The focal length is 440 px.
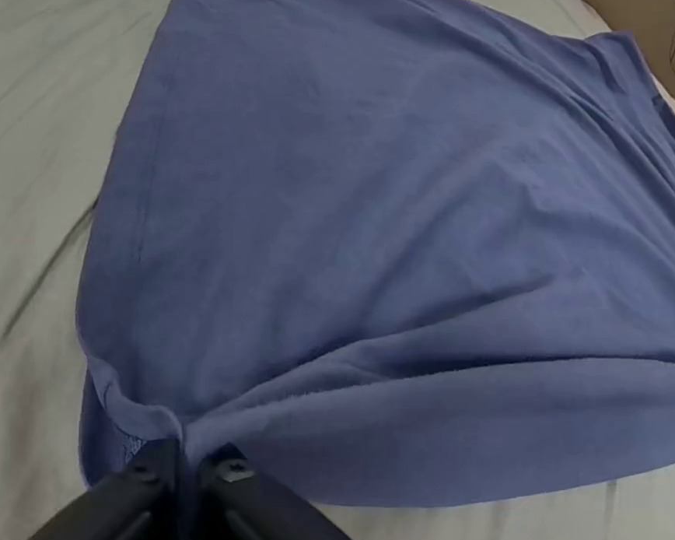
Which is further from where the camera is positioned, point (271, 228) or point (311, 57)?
point (311, 57)

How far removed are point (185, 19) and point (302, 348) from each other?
0.229m

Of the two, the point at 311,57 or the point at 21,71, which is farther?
the point at 311,57

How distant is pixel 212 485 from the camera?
8.4 centimetres

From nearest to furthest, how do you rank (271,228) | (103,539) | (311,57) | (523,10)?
(103,539), (271,228), (311,57), (523,10)

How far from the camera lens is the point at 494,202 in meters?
0.239

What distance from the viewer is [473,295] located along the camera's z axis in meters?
0.203

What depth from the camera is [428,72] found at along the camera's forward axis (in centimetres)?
29.5

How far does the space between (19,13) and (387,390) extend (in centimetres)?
31.6

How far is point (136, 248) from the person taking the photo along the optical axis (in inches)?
5.88

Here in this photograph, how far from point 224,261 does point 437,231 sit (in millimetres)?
104

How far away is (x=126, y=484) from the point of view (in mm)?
77

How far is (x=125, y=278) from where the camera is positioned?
14.2 centimetres

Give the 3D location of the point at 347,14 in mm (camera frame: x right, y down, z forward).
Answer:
(20, -195, 313)

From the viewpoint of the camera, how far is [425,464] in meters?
0.150

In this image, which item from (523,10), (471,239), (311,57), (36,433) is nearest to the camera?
(36,433)

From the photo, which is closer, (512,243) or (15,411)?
(15,411)

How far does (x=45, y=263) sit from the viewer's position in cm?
13.1

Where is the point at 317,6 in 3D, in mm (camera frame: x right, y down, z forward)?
(-3, -200, 306)

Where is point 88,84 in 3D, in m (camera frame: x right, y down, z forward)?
(-0.123, -0.099, 0.190)

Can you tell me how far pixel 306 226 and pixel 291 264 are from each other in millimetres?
21

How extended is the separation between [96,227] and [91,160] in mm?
38

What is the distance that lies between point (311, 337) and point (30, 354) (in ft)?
0.319
